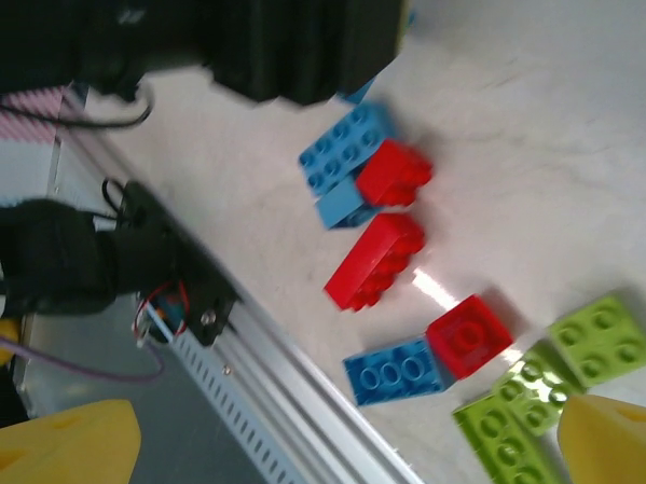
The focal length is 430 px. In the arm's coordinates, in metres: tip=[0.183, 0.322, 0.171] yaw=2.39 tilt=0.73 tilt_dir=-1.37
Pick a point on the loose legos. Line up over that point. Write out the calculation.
Loose legos: pixel (375, 259)
Spot straight below the gripper: (526, 309)
Gap right in the picture ≈ -0.074 m
Gap up in the picture ≈ 0.027 m
Picture right, in the arm's axes = (cos(yaw), sin(yaw)) = (cos(2.39), sin(2.39)) = (-0.731, 0.683)
Picture up, in the arm's axes = (-sin(yaw), cos(yaw)) = (-0.683, -0.731)
Move = gap right × picture right + gap up × picture up = -0.074 × (-0.731, 0.683) + 0.027 × (-0.683, -0.731) = (0.036, -0.070) m
Target = tip + move = (0.183, 0.322) + (0.036, -0.070) = (0.219, 0.252) m
Length of the move = √(0.036² + (-0.070)²) = 0.079 m
Lined up before the move (within 0.02 m)? 0.079 ≥ 0.02, so no
